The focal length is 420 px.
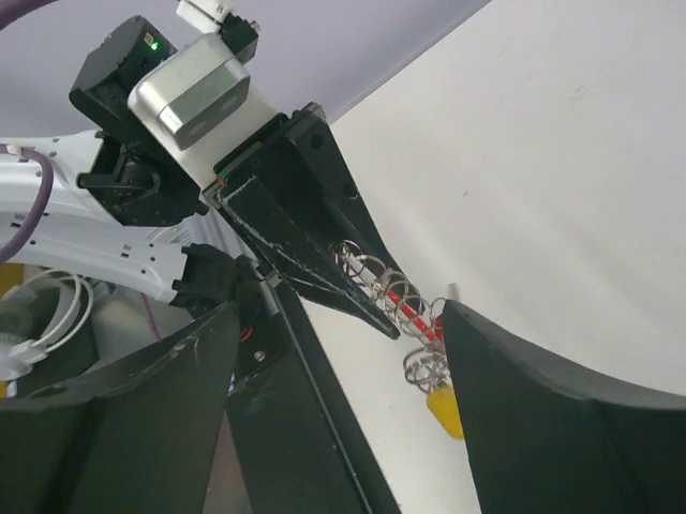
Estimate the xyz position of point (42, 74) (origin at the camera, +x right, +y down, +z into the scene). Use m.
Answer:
(-0.424, -0.264, 0.581)

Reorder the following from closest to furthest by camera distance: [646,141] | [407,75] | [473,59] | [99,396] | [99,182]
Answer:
[99,396]
[99,182]
[646,141]
[473,59]
[407,75]

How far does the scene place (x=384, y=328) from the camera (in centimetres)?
23.6

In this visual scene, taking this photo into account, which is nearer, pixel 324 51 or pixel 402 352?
pixel 402 352

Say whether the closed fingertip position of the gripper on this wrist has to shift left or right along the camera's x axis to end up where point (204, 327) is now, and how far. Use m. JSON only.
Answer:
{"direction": "left", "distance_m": 0.037}

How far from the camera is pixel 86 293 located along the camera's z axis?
80.0cm

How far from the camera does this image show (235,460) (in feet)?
1.744

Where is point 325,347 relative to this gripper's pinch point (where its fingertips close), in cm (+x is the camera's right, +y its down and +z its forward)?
(-2.4, 9.5, 40.3)

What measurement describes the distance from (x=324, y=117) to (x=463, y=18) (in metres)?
0.676

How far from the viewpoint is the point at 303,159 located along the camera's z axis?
0.214m

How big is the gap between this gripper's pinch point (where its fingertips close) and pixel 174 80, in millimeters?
112

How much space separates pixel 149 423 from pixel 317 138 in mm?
168

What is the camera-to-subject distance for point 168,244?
0.500m

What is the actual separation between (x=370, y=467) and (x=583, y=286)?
30.4 cm

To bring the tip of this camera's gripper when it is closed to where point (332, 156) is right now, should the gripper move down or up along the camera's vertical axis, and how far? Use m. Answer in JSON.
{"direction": "up", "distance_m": 0.074}

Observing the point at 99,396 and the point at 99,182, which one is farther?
the point at 99,182

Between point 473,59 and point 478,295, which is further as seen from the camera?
point 473,59

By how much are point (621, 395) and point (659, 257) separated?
0.449 metres

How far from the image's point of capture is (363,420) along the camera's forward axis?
48.6 cm

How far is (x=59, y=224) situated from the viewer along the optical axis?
0.440 metres

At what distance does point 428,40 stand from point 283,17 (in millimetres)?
294

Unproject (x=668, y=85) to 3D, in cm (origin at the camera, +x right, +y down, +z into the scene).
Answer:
(39.3, -21.6, 50.3)

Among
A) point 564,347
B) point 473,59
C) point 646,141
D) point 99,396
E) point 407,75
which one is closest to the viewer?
point 99,396

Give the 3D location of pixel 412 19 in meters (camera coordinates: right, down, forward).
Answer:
(0.124, -0.444, 0.759)

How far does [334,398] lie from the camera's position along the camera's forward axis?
0.515 m

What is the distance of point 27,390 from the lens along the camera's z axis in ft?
2.460

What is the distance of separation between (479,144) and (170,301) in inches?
18.17
